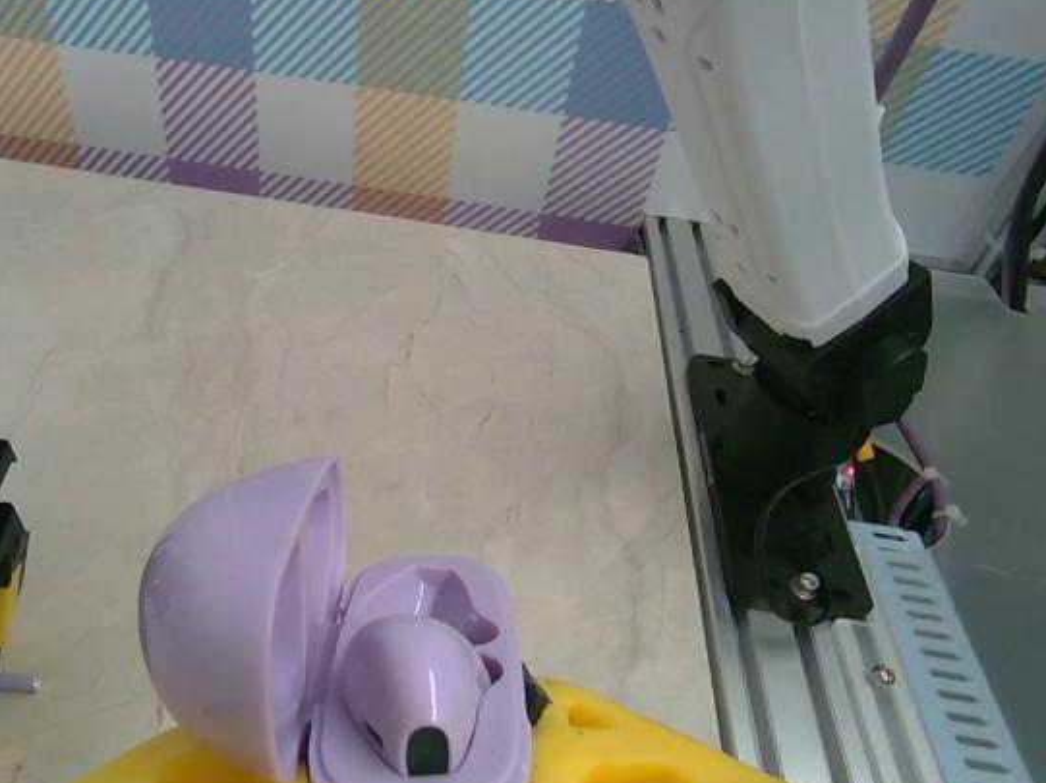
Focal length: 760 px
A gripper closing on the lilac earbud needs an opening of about 1.3 cm.
